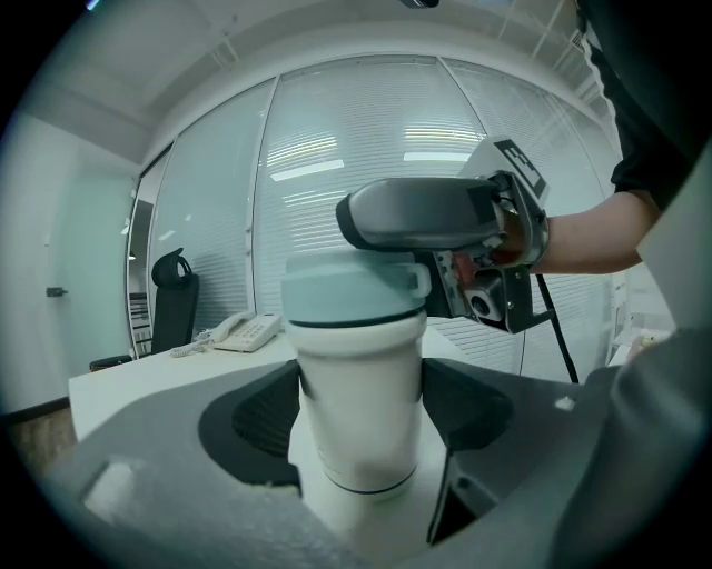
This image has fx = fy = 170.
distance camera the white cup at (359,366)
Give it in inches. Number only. 2.5
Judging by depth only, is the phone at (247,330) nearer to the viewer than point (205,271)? yep
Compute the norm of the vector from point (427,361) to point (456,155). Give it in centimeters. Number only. 81.4
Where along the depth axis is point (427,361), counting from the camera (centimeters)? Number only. 8.0
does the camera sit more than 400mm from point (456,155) yep
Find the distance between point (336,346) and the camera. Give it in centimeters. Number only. 6.3
